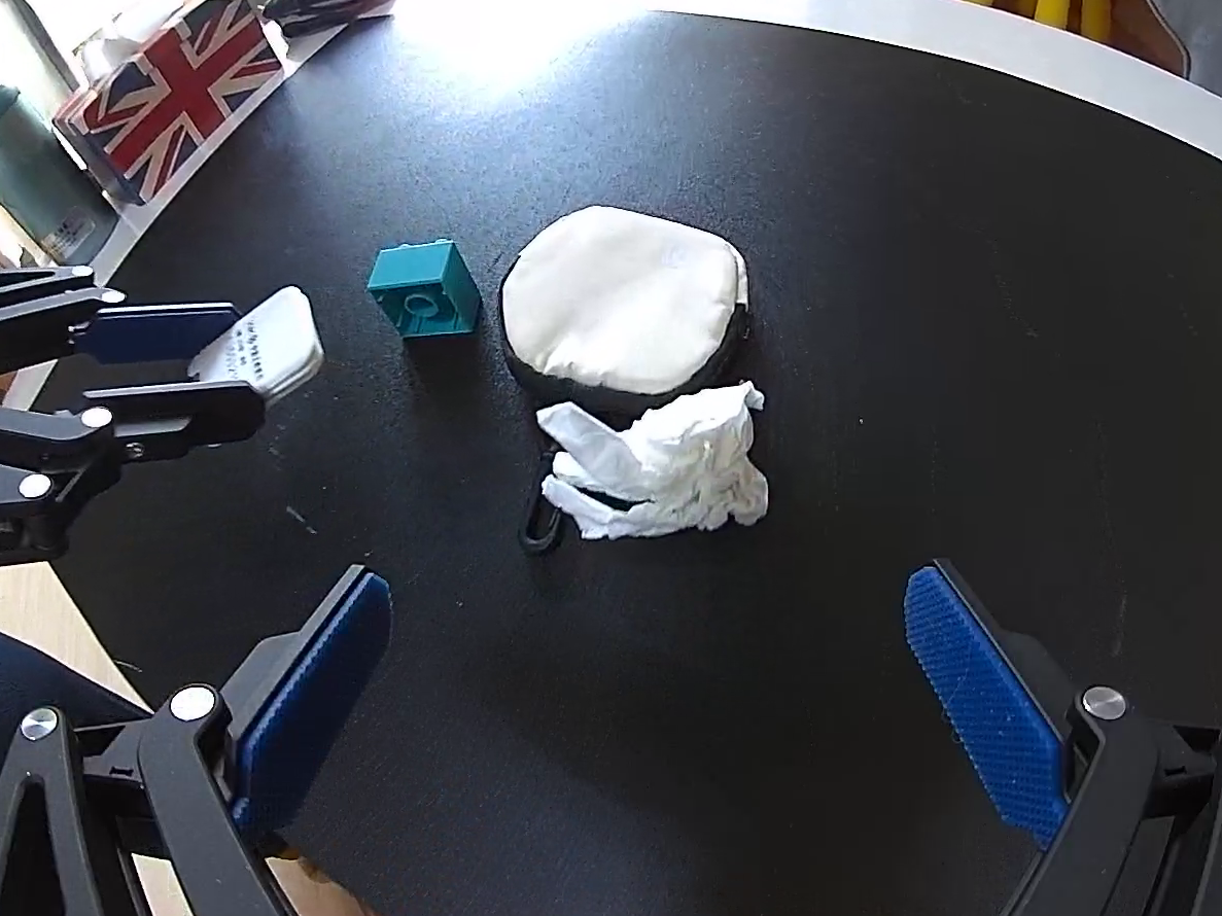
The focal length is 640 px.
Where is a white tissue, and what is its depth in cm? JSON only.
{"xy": [675, 464], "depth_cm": 15.9}
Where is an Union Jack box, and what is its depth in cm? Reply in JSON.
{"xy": [138, 125], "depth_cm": 31.1}
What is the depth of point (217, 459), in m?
0.220
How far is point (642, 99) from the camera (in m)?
0.291
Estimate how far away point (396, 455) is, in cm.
20.8
